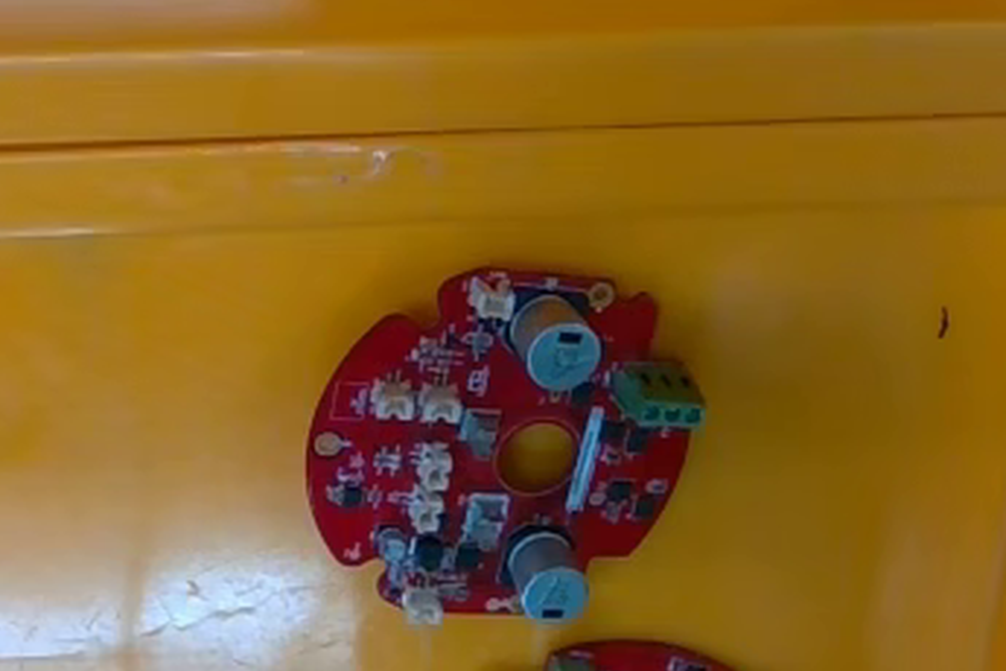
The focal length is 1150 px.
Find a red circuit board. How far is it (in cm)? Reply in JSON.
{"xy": [363, 485], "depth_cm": 26.4}
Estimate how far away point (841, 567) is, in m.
0.292
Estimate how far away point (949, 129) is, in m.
0.184
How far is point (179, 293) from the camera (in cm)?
26.2
